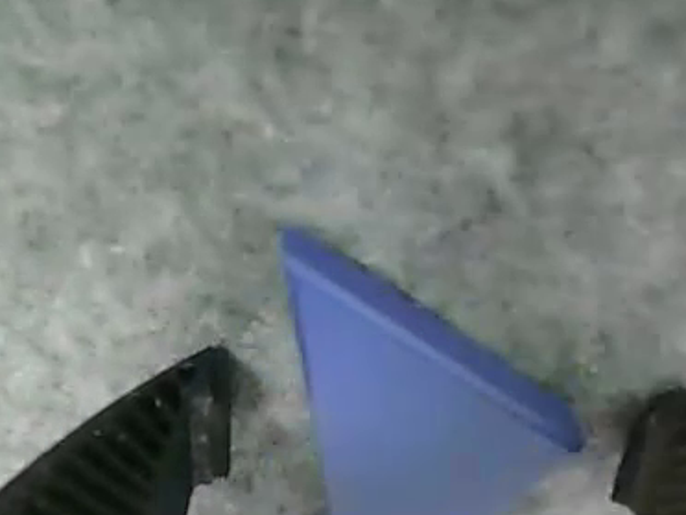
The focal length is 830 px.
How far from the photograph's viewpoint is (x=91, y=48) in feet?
0.32

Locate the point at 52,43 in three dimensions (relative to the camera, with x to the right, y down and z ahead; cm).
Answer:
(-3.4, -2.5, 9.6)

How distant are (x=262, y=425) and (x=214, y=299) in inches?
0.88

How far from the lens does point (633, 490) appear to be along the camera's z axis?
10.2 cm

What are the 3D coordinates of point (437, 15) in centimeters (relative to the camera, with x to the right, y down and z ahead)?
(1.1, -2.7, 9.3)

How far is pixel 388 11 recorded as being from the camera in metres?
0.09

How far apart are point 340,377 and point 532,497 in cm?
3.8

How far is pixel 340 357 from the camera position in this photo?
11.0cm

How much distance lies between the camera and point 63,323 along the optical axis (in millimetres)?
115

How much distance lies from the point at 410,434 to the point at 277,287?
0.03 meters

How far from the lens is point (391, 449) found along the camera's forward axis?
0.379 ft

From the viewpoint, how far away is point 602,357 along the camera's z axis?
114 mm

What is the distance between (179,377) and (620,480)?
0.06 m

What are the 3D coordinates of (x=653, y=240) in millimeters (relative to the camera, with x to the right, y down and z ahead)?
(38, -2, 106)

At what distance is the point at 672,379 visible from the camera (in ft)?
0.38

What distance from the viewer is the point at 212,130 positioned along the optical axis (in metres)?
0.10

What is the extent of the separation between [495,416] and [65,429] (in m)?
0.06
